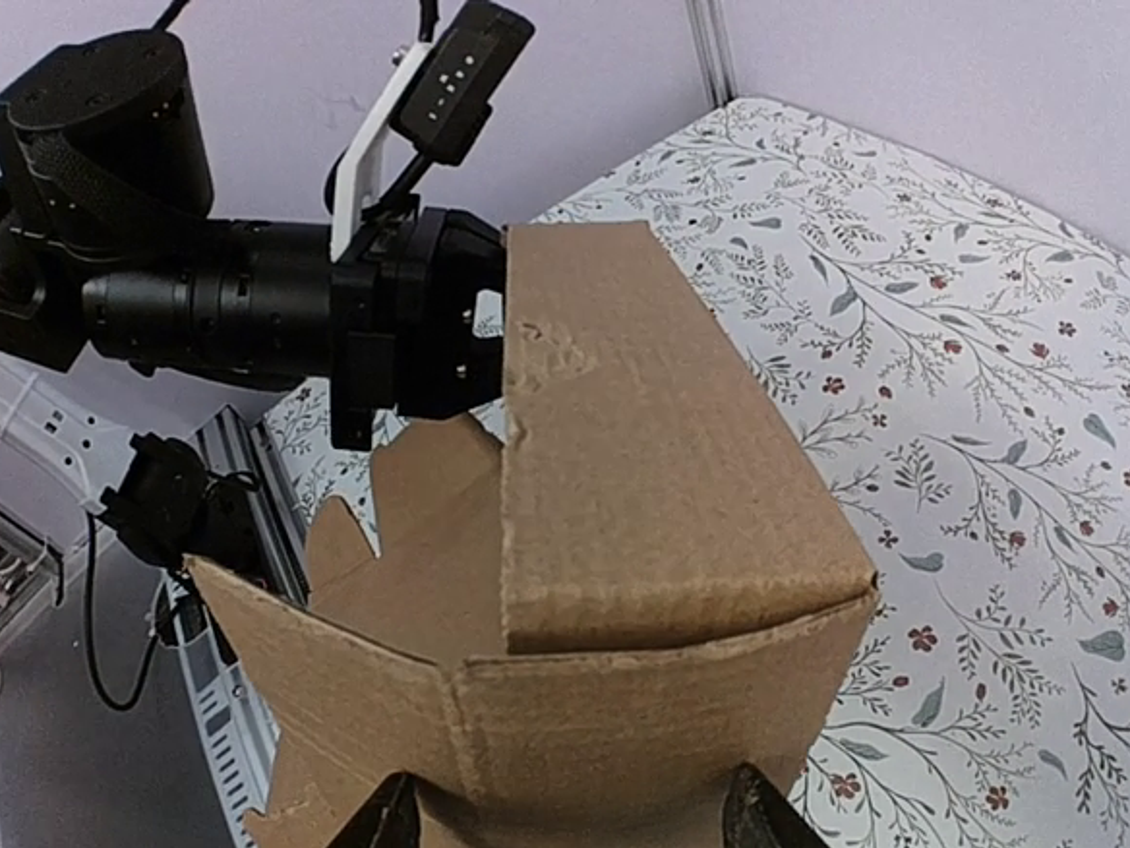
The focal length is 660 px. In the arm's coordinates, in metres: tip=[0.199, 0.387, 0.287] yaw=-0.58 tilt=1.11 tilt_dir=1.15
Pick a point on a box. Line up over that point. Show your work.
Box: pixel (608, 610)
Going straight down, the gripper lands at: (569, 800)
Offset right in the picture: about 0.016 m
Offset up in the picture: about 0.015 m
Picture right, in the arm's axes = (cos(yaw), sin(yaw)) = (cos(-0.58), sin(-0.58)) = (0.836, -0.548)
Picture up, in the arm's axes = (-sin(yaw), cos(yaw)) = (0.548, 0.836)
Move = offset right * picture right + offset up * picture up = 0.016 * (0.836, -0.548) + 0.015 * (0.548, 0.836) = (0.022, 0.004) m
Target = tip + move = (0.199, 0.387) + (0.022, 0.004) = (0.221, 0.391) m
Distance to move = sqrt(0.022^2 + 0.004^2) = 0.022 m
Lined up already (within 0.02 m)? 0.022 >= 0.02, so no
